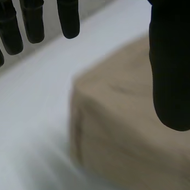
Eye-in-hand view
Tell me the distance from the viewpoint to the point at (21,69). Measure in inches. Just the number.
Answer:
25.2
Between the point at (55,35) and the point at (17,161), which is at greater depth?
Answer:
point at (55,35)
How far is the point at (17,161) located from the point at (21,69)? Measure in inches. Just the number.
Answer:
14.1
What is the depth value of the point at (71,180)? Measure in inches. Just the number.
Answer:
11.9
does the point at (105,32) sit further than 20 inches away from the lens
Write 1 for yes and 0 for no.
Answer:
1
Ranking the point at (12,57) and the point at (4,138) by distance from the camera, which comes out farther?
Answer:
point at (12,57)
